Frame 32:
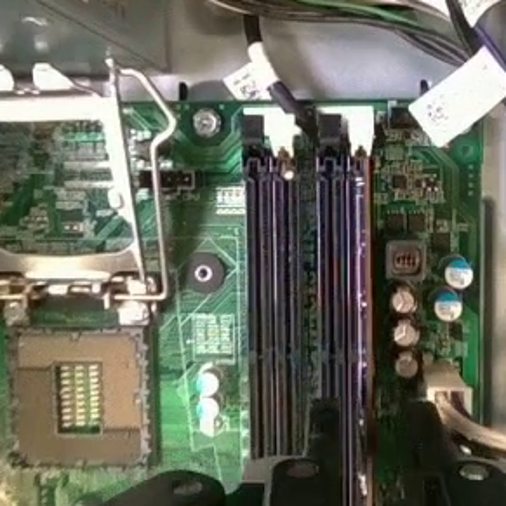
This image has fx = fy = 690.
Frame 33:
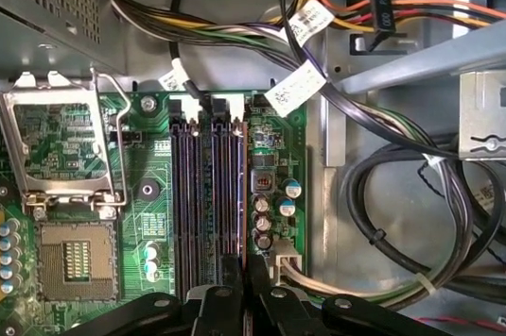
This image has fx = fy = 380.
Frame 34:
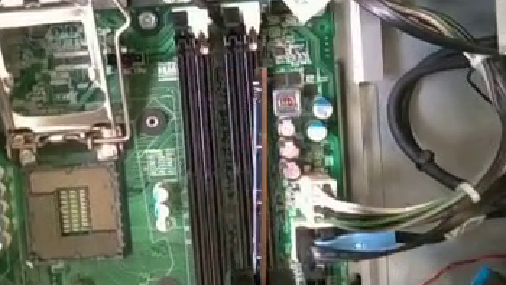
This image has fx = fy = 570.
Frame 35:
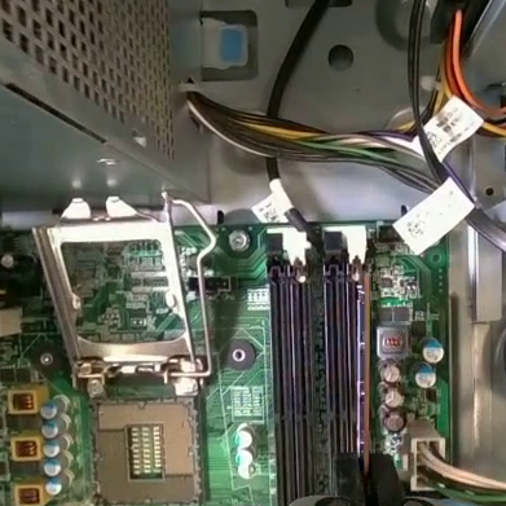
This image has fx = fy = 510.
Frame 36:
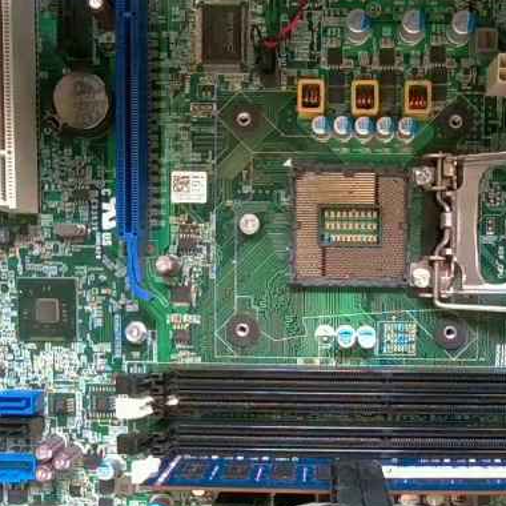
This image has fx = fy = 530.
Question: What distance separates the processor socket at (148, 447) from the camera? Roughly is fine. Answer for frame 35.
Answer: 0.20 m from the camera.

